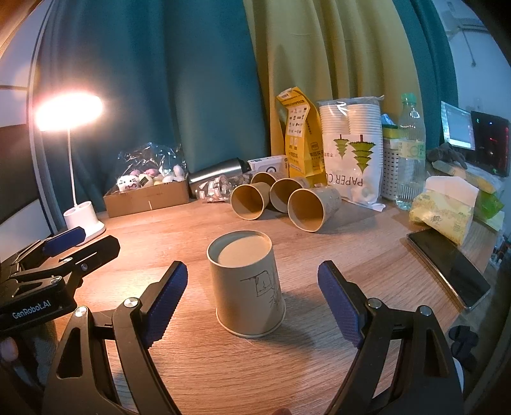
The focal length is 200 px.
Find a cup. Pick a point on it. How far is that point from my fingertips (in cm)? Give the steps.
Where the fingertips would meet: pixel (254, 264), depth: about 12.9 cm
Cup: pixel (246, 284), depth: about 13.7 cm
Forward = object depth - fingertip depth = 13.7 - 12.9 = 0.8 cm
Right of the fingertips: about -0.6 cm
Down from the fingertips: about 1.8 cm
Straight-line distance = sqrt(forward^2 + right^2 + down^2) = sqrt(0.8^2 + (-0.6)^2 + 1.8^2) = 2.1 cm
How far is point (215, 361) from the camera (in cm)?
13.3
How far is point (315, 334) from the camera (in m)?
0.149
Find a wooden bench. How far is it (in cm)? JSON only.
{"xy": [198, 367], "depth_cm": 12.6}
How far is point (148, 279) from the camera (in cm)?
23.9
